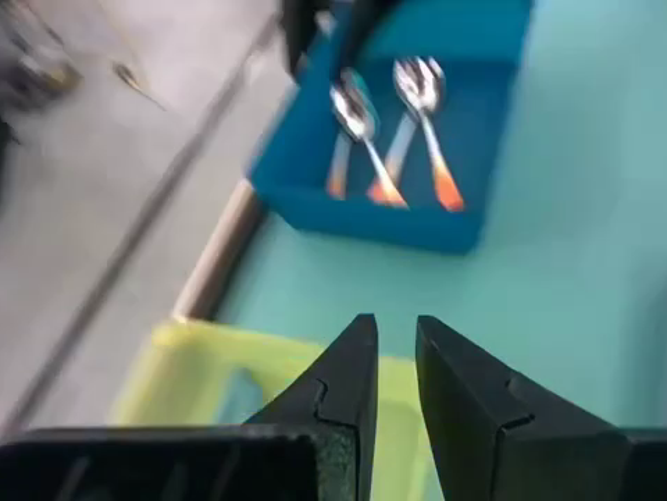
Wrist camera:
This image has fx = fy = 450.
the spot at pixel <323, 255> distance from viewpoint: 1.2 feet
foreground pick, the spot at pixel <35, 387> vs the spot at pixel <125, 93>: the spot at pixel <35, 387>
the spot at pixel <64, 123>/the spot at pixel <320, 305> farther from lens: the spot at pixel <64, 123>
